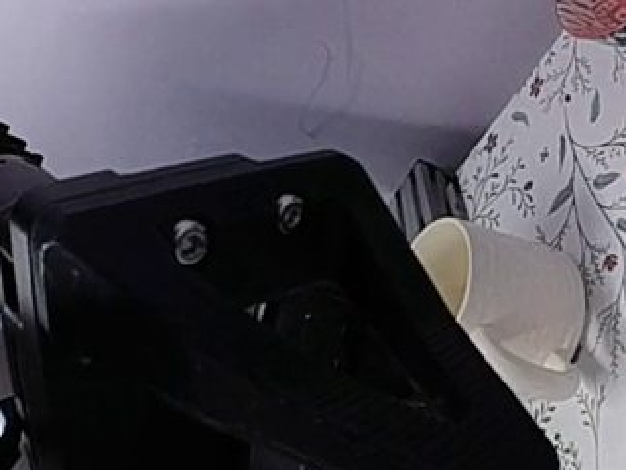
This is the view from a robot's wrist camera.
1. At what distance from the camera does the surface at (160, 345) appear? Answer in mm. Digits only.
90
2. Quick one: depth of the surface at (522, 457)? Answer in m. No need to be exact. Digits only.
0.08
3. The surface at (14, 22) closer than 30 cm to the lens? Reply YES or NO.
NO
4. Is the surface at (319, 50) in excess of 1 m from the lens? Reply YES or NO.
NO
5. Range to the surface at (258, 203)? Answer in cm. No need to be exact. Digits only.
11
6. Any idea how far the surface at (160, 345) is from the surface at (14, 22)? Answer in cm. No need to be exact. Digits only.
56
